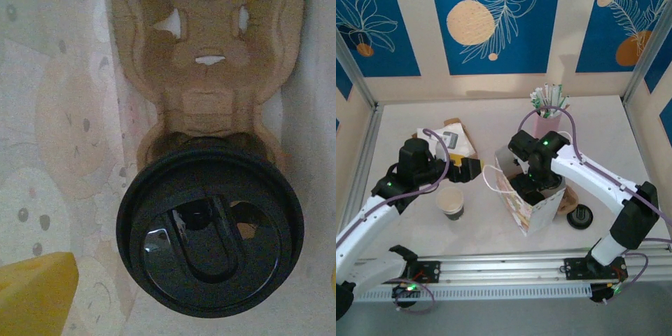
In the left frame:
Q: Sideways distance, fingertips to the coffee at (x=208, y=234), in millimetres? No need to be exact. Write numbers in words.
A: Right two millimetres
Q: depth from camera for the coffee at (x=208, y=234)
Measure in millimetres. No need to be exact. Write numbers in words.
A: One hundred eighteen millimetres
